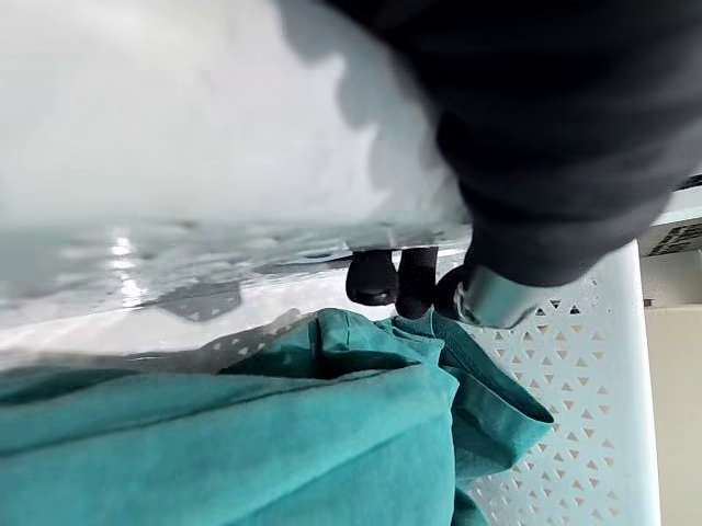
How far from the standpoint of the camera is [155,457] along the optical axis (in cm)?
8.7

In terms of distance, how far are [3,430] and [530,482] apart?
0.883ft

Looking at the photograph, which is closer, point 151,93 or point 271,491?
point 151,93

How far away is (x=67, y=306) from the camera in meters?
0.105

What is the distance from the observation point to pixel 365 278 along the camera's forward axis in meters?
0.113

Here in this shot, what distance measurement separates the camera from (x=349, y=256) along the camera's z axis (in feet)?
0.380

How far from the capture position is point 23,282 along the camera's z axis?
0.215 ft

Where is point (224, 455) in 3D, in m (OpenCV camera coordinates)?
(-0.039, 0.054, 0.098)

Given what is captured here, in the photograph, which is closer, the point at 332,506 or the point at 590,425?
the point at 332,506

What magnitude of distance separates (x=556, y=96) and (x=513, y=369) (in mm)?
212

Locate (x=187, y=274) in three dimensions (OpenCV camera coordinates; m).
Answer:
(-0.050, 0.000, 0.097)

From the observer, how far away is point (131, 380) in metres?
0.098

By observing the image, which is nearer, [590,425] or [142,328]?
[142,328]

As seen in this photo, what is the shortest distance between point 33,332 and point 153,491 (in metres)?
0.083

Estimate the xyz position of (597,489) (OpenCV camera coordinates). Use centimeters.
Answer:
(14.8, 13.3, 20.4)

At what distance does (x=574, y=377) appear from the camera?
0.678 ft

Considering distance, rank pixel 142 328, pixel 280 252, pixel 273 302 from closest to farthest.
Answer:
1. pixel 280 252
2. pixel 142 328
3. pixel 273 302

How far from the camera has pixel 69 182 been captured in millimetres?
42

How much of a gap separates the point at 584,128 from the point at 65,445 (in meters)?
0.119

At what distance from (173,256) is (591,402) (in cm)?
24.1

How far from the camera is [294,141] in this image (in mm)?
54

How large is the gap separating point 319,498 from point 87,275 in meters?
0.092

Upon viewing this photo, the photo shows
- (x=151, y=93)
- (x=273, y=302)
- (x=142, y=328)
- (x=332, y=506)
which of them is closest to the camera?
(x=151, y=93)
